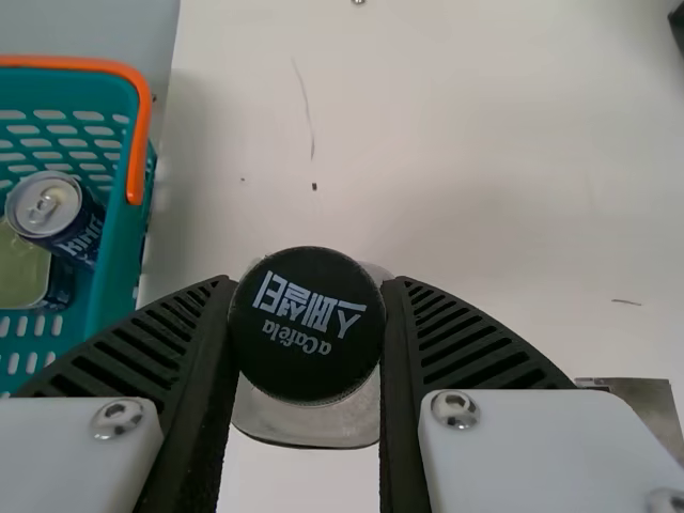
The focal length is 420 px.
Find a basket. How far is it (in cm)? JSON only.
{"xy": [75, 114], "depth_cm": 35.5}
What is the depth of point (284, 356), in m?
0.10
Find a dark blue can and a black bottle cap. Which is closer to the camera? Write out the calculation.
Dark blue can: pixel (53, 213), depth ≈ 30.9 cm
Black bottle cap: pixel (307, 310), depth ≈ 10.2 cm
Depths: 10.2 < 30.9
Answer: black bottle cap
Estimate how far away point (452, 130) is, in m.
0.36
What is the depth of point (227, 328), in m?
0.10
